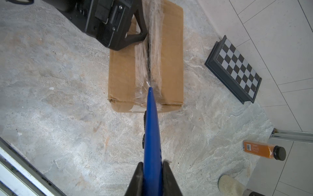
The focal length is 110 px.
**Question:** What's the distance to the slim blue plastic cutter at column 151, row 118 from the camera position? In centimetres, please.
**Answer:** 10.1

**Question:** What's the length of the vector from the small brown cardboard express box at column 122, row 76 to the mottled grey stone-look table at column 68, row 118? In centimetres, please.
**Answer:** 20.0

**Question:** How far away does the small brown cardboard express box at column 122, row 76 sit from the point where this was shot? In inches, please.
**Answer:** 6.7

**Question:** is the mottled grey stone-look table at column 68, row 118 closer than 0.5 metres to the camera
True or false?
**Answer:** true

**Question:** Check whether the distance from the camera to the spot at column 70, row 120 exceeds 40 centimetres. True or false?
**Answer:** false

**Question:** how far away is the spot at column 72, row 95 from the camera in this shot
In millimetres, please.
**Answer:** 277

